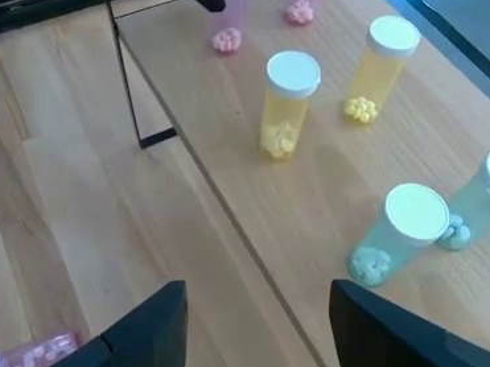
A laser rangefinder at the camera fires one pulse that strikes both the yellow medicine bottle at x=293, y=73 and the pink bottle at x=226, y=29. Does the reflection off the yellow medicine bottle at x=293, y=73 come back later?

no

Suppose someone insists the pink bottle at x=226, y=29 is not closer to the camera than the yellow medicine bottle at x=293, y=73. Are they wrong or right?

right

